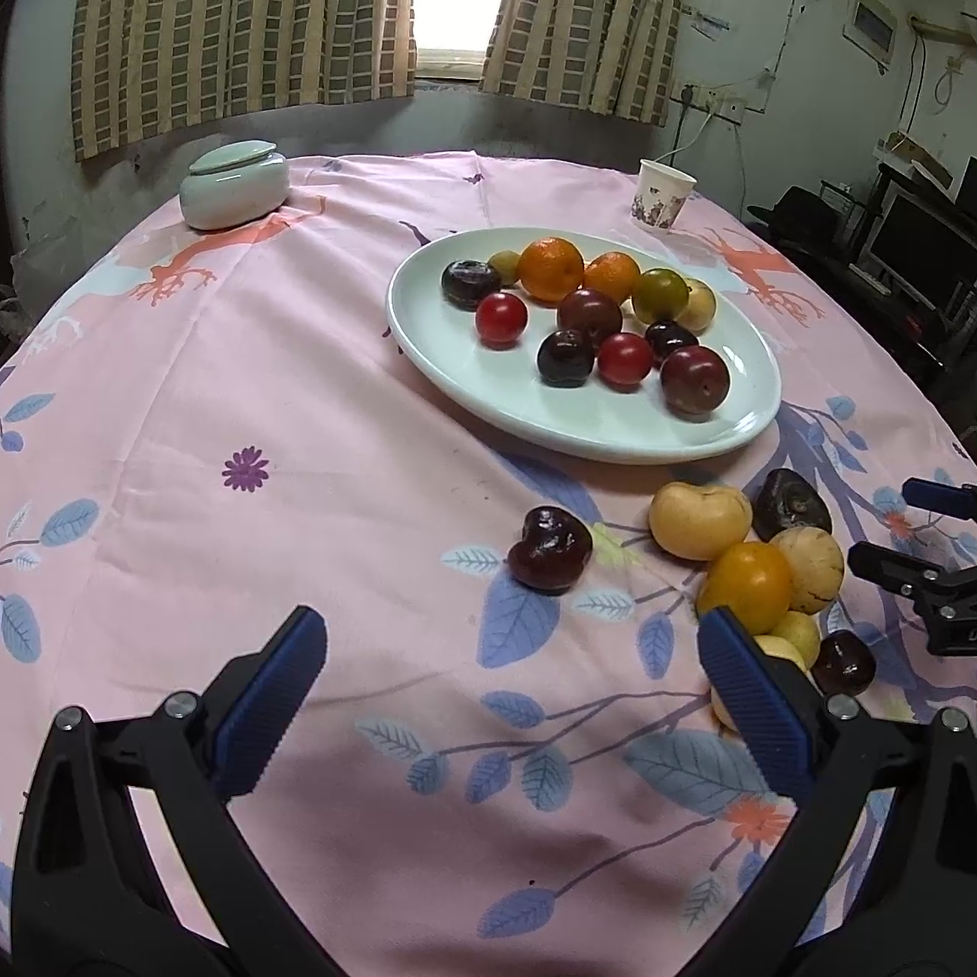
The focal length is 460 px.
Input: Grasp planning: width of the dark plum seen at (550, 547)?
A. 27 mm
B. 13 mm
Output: A
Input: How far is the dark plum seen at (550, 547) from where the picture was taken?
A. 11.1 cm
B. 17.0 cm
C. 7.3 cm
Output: B
